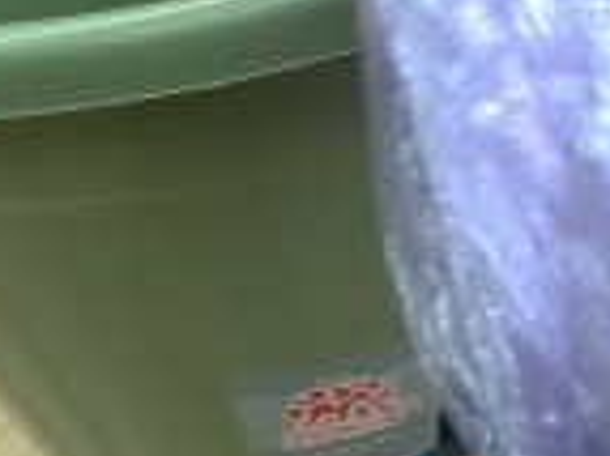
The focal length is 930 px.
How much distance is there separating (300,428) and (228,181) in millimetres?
65

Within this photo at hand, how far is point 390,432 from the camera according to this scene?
7.82 inches

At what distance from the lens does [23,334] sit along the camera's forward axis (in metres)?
0.187

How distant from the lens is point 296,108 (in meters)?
0.142

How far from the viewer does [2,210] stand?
16.0 cm

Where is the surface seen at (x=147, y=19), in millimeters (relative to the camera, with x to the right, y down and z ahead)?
(-19, -26, 128)

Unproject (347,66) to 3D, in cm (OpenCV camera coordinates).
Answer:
(0.7, -2.3, 14.0)

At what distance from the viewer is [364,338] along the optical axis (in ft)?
0.586

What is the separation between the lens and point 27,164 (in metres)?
0.150

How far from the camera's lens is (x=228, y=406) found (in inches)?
7.41

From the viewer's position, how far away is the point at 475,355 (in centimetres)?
7.8

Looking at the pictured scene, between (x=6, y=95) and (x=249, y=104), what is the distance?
31 millimetres

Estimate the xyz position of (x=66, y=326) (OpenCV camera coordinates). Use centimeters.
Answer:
(-4.2, 1.8, 17.9)

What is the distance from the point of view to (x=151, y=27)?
0.418ft
